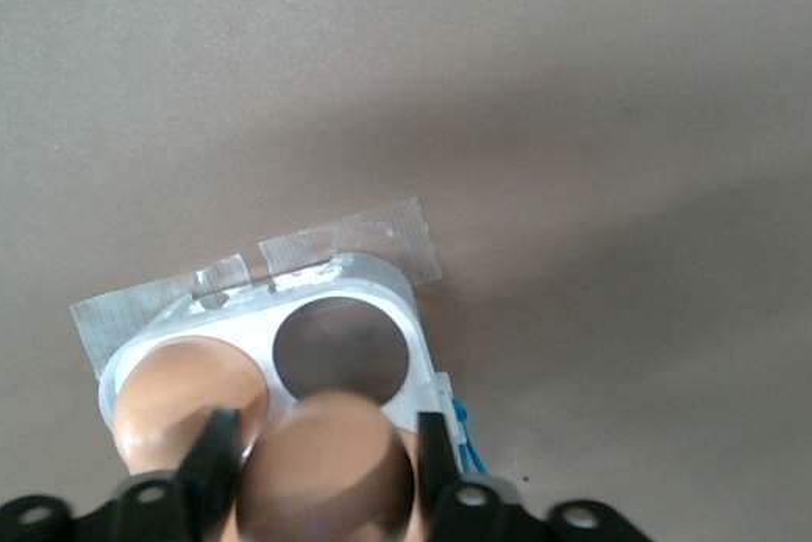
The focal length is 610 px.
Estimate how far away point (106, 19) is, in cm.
19.0
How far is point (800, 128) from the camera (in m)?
0.191
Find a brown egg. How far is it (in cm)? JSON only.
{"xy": [327, 488], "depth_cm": 13.8}
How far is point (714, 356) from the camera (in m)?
0.212
